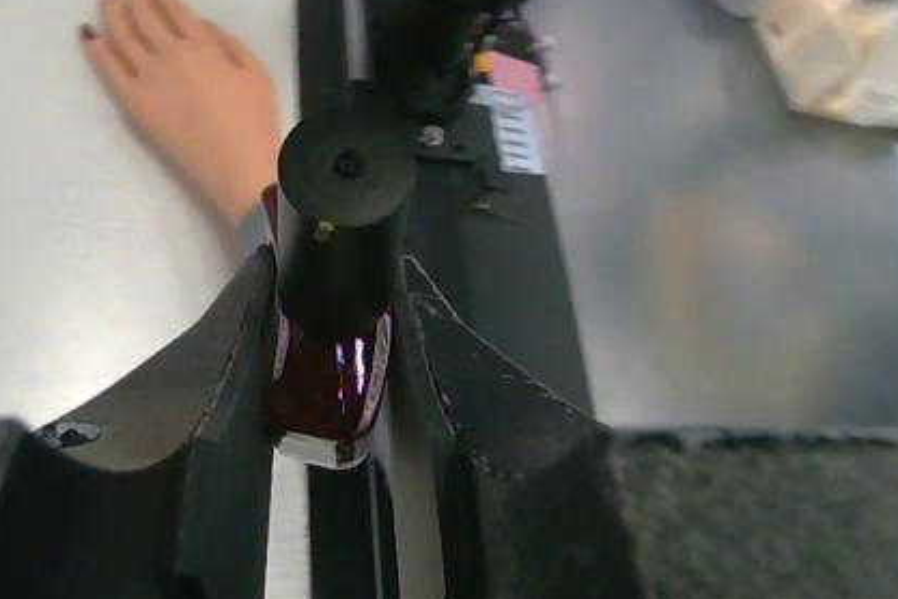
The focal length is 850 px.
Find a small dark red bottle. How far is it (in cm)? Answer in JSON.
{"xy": [345, 158], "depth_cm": 9.5}
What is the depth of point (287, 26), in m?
0.573
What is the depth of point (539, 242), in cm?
52.7
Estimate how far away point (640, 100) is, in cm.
62.6
